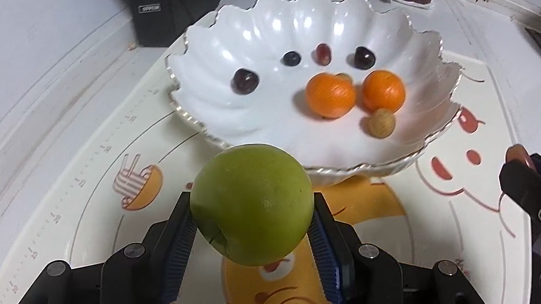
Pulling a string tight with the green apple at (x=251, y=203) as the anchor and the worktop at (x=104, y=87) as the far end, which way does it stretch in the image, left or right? Left
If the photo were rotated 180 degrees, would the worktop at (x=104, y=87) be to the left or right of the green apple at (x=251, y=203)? Right
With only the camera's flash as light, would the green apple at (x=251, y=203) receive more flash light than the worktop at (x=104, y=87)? Yes
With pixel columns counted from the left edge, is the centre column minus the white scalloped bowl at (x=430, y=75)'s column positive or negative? Negative
